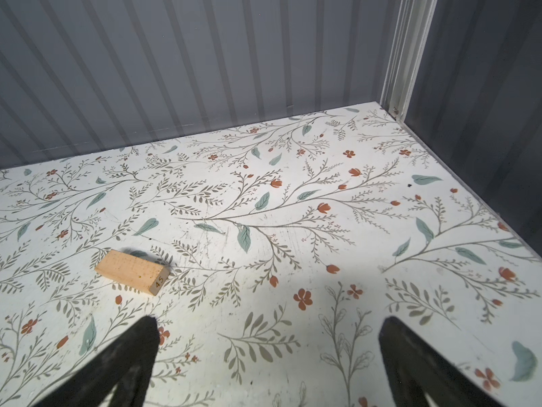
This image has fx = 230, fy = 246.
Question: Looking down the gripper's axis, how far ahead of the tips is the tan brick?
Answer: Approximately 11.4 centimeters.

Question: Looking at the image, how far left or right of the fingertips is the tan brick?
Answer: 13.6 centimeters left.

